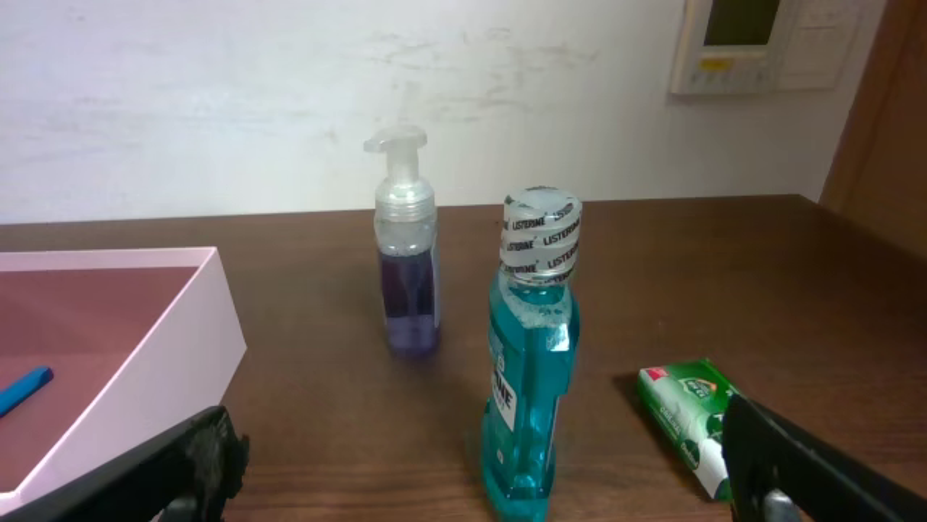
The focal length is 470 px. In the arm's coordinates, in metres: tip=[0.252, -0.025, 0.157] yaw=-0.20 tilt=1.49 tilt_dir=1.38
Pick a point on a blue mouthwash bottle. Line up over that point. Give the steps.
Blue mouthwash bottle: pixel (532, 303)
Going straight down, the gripper lands: below the picture
Error right in the picture ≈ 0.028 m
Error up in the picture ≈ 0.091 m
Picture right, in the arm's axes = (cos(yaw), sin(yaw)) = (cos(-0.20), sin(-0.20)) = (0.980, -0.199)
Picture up, in the arm's axes = (-sin(yaw), cos(yaw)) = (0.199, 0.980)
Move = error right × picture right + error up × picture up = 0.028 × (0.980, -0.199) + 0.091 × (0.199, 0.980) = (0.046, 0.084) m
Goal = tip + move = (0.252, -0.025) + (0.046, 0.084) = (0.298, 0.059) m
Distance to move = √(0.046² + 0.084²) = 0.096 m
Already lined up (within 0.02 m)? 0.096 ≥ 0.02, so no
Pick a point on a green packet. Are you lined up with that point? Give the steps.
Green packet: pixel (687, 390)
Going straight down, the gripper lands: below the picture
Error right in the picture ≈ 0.141 m
Error up in the picture ≈ 0.152 m
Picture right, in the arm's axes = (cos(yaw), sin(yaw)) = (cos(-0.20), sin(-0.20)) = (0.980, -0.199)
Picture up, in the arm's axes = (-sin(yaw), cos(yaw)) = (0.199, 0.980)
Move = error right × picture right + error up × picture up = 0.141 × (0.980, -0.199) + 0.152 × (0.199, 0.980) = (0.168, 0.121) m
Goal = tip + move = (0.252, -0.025) + (0.168, 0.121) = (0.420, 0.096) m
Distance to move = √(0.168² + 0.121²) = 0.207 m
Lined up (within 0.02 m)? 0.207 ≥ 0.02, so no
